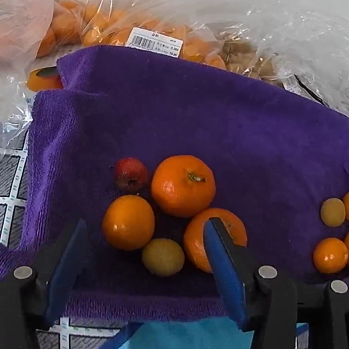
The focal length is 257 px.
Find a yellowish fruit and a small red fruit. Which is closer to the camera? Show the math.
Yellowish fruit: pixel (163, 256), depth ≈ 14.1 cm
Small red fruit: pixel (131, 175), depth ≈ 17.0 cm
Compare the depths: 14.1 < 17.0
Answer: yellowish fruit
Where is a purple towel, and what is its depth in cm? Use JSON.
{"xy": [233, 126], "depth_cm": 24.3}
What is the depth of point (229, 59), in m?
0.286
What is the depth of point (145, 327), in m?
0.135
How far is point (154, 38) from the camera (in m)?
0.255
